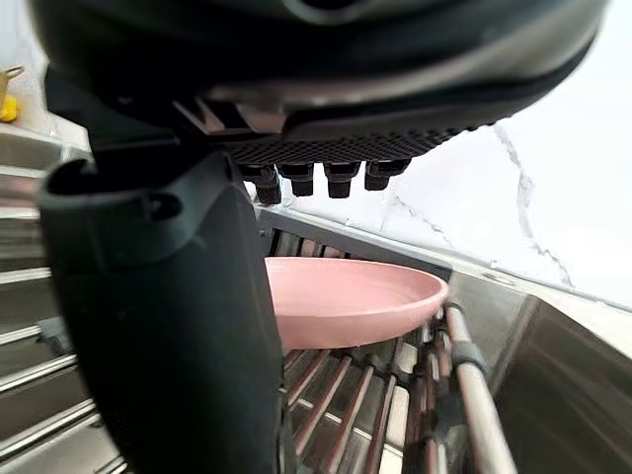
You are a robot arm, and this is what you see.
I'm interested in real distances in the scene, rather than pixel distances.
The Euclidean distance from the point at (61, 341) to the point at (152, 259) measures 15.6 centimeters.
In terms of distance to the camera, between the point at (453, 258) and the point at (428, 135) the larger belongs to the point at (453, 258).
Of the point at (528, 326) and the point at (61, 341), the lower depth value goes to the point at (61, 341).
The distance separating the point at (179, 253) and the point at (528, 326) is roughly 29.6 centimeters.
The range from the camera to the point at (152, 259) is 4.3 centimeters.
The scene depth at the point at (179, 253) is 4.5 centimeters.
